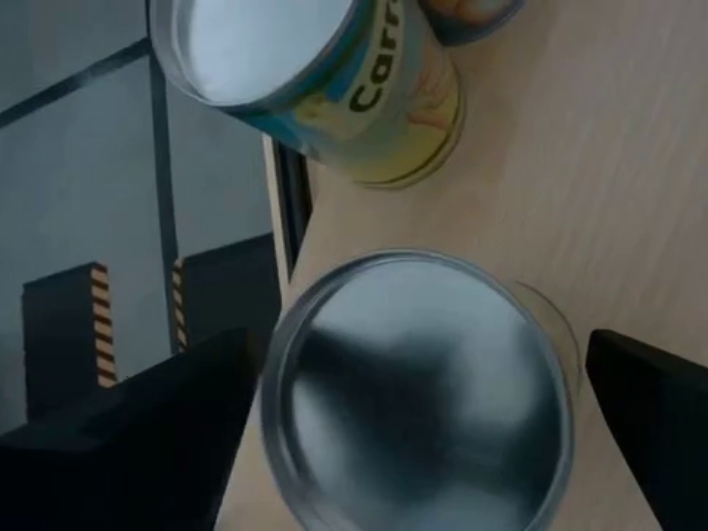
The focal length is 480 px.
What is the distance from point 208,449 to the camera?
0.271ft

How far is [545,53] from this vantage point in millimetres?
178

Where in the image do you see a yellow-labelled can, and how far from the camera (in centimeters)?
[316, 74], 12.2 centimeters

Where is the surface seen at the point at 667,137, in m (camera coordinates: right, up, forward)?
(0.109, 0.044, 0.157)

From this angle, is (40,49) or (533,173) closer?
(533,173)

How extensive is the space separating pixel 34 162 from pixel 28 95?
31.4 cm

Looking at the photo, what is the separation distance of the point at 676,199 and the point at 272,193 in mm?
316

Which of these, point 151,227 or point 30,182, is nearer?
point 151,227

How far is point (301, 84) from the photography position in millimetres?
123

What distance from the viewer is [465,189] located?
0.619ft

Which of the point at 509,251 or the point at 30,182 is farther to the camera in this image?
the point at 30,182

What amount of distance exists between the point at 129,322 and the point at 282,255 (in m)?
1.540

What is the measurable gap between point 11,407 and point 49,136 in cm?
110.6

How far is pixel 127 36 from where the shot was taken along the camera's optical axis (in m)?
1.876

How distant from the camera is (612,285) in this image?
0.161 meters

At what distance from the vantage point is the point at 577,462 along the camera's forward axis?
16.2cm

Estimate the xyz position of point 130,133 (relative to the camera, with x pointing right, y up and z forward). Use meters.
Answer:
(-0.818, 0.486, 1.821)

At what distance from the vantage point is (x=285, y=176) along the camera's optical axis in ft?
1.323
